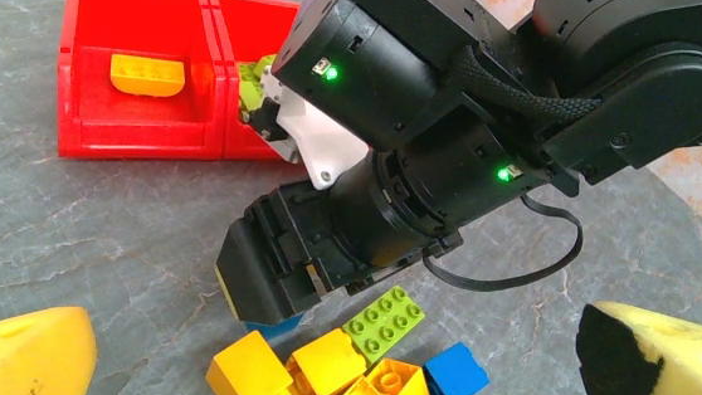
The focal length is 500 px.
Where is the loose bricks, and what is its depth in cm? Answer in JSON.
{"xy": [326, 366], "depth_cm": 30.4}
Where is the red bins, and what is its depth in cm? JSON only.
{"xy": [137, 136], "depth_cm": 37.5}
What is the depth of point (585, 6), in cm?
17.3
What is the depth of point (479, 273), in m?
0.44
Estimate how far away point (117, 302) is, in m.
0.32
